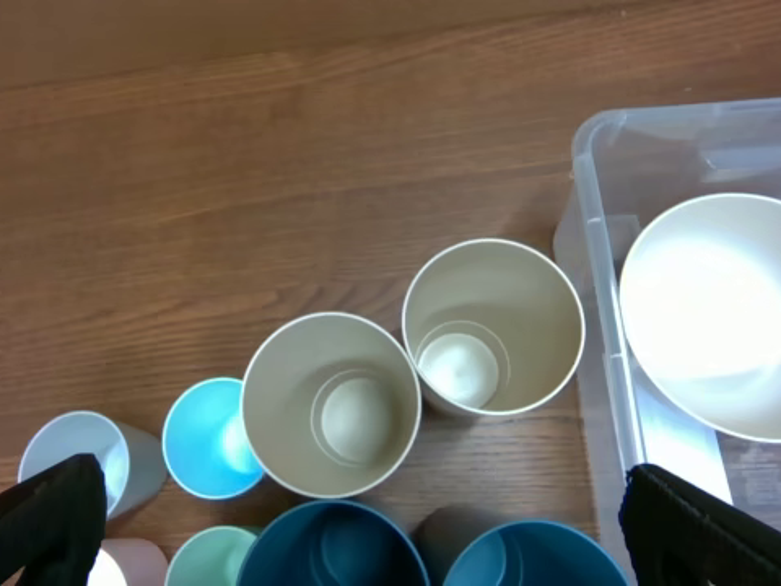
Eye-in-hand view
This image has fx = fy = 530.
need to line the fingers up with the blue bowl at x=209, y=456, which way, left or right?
left

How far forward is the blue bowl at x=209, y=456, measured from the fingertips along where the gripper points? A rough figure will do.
21 cm

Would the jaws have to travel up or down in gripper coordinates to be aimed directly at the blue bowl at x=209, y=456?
down

